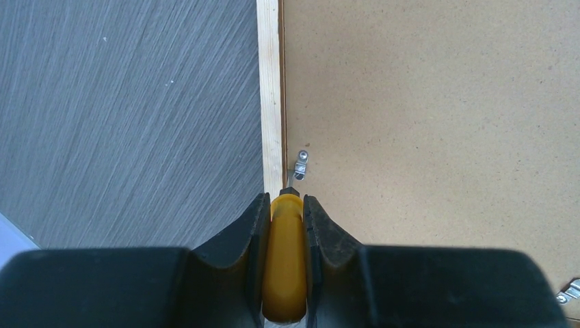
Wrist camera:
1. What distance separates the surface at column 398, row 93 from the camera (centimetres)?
18.7 centimetres
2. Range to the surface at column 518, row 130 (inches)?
6.8 inches
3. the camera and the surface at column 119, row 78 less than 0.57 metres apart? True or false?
True
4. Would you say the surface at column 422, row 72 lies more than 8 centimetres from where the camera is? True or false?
True
